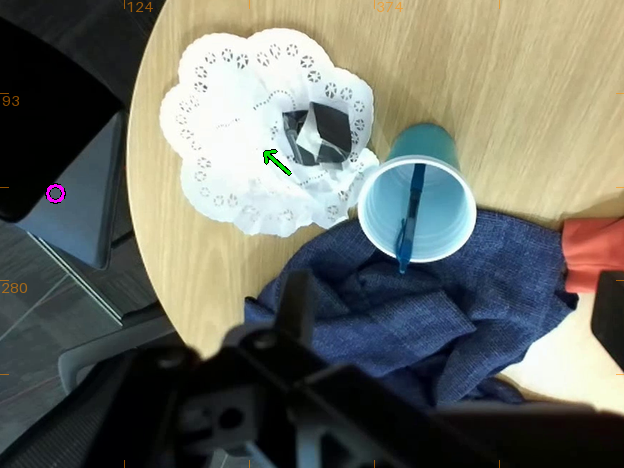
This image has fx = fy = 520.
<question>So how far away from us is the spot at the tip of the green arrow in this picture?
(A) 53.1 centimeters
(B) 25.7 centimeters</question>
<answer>(A)</answer>
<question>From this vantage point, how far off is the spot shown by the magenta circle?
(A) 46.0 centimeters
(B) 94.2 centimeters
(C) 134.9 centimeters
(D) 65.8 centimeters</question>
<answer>(B)</answer>
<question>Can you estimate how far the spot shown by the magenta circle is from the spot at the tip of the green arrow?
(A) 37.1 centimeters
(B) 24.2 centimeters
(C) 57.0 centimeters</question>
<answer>(C)</answer>
